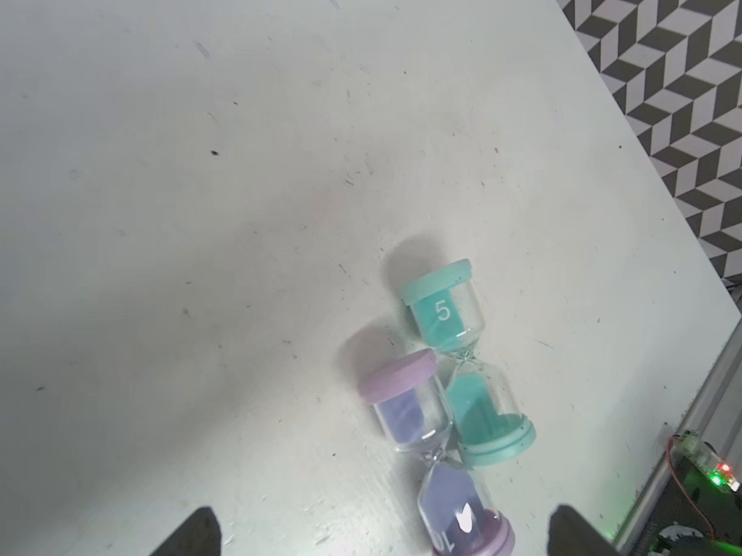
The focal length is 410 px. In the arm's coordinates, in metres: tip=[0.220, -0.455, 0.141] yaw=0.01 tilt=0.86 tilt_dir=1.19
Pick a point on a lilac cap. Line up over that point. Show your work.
Lilac cap: at (413, 369)
Going straight down, the gripper lands at: (258, 462)
Error right in the image ≈ 0.068 m
Error up in the image ≈ 0.041 m
Image right, in the arm's axes = (cos(yaw), sin(yaw)) = (cos(0.01), sin(0.01)) = (1.000, 0.010)
Image up, in the arm's axes = (-sin(yaw), cos(yaw)) = (-0.010, 1.000)
Move = error right × image right + error up × image up = 0.068 × (1.000, 0.010) + 0.041 × (-0.010, 1.000) = (0.068, 0.042) m
New position = tip + move = (0.220, -0.455) + (0.068, 0.042) = (0.288, -0.413) m
Distance to move = √(0.068² + 0.042²) = 0.080 m
Lined up before moving (within 0.02 m)? 0.080 ≥ 0.02, so no
